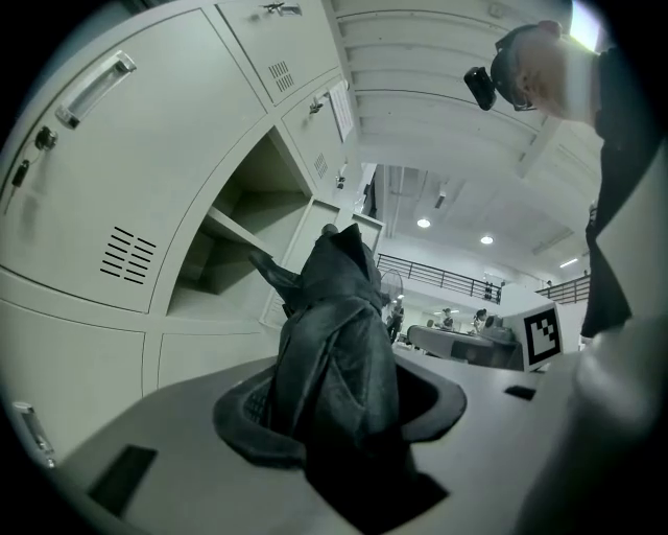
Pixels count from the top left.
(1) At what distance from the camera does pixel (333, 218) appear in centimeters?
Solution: 48.9cm
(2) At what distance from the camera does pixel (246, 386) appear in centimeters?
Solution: 5.9cm
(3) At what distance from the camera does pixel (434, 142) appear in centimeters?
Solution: 126.1cm
